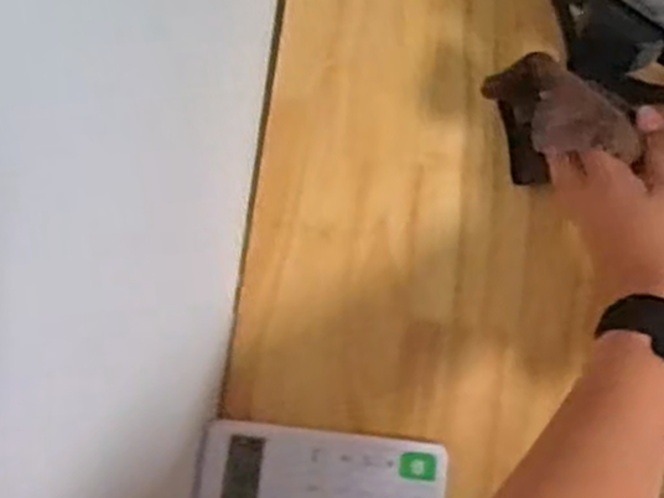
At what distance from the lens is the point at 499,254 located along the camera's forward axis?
69.0 centimetres

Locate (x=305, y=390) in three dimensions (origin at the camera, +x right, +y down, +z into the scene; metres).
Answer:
(-0.018, 0.098, 0.703)

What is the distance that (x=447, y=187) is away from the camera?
701 mm

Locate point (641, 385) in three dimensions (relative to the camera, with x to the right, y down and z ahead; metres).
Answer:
(0.154, 0.068, 0.487)

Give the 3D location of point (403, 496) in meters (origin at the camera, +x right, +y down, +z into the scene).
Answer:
(0.048, 0.162, 0.662)

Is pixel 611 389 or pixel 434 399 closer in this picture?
pixel 611 389

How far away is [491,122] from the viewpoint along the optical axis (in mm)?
693

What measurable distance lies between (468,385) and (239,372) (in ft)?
0.522

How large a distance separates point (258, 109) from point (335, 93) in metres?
0.057

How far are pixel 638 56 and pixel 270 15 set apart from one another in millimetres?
279

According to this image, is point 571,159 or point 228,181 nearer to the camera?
point 571,159

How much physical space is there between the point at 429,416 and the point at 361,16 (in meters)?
0.295

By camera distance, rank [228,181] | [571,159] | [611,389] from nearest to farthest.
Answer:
[611,389] → [571,159] → [228,181]

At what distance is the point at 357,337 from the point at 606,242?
7.88 inches

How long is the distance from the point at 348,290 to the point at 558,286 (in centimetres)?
14.7

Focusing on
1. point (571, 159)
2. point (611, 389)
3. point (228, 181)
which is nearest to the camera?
point (611, 389)

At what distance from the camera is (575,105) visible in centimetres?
59.3

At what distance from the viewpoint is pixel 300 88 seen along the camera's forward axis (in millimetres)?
726

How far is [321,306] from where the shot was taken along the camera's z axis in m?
0.710

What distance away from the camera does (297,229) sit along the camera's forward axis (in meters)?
0.715

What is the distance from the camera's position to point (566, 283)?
0.672 m

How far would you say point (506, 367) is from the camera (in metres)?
0.681
